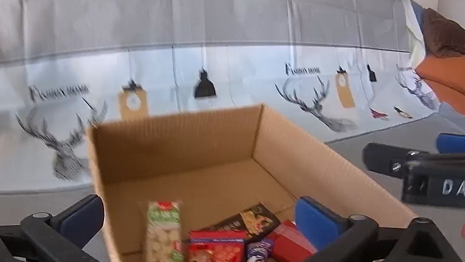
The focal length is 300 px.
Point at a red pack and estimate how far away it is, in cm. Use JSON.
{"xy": [216, 253], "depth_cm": 29.7}
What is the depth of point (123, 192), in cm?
40.8
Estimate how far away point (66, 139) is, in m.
0.548
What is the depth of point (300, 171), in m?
0.411
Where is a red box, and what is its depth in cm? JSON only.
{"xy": [292, 243], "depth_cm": 32.1}
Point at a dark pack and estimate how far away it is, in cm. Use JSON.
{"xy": [256, 219], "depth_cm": 35.9}
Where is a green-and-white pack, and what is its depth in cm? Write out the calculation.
Location: (163, 235)
Edges: (145, 239), (182, 239)
Size in pixels = 182 - 145 = 37 px
Real size: about 4.0 cm
Depth = focal length * real size / size in pixels = 300 * 4.0 / 37 = 32.4 cm
